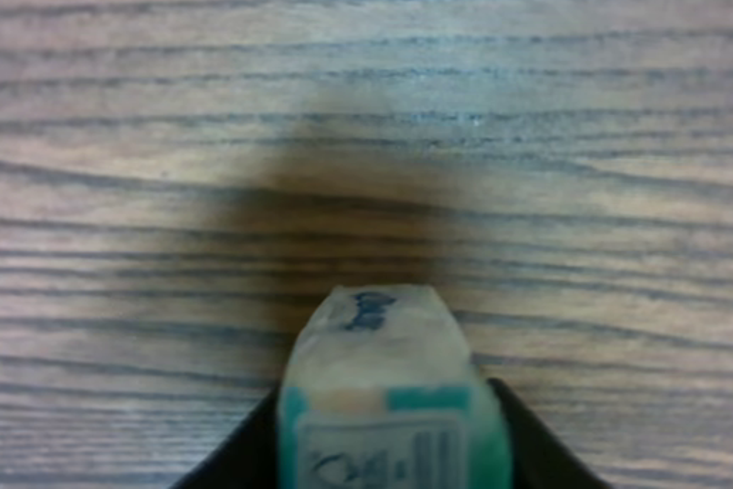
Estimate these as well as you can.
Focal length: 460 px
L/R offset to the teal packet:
left 0.2 cm
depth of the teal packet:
6.2 cm
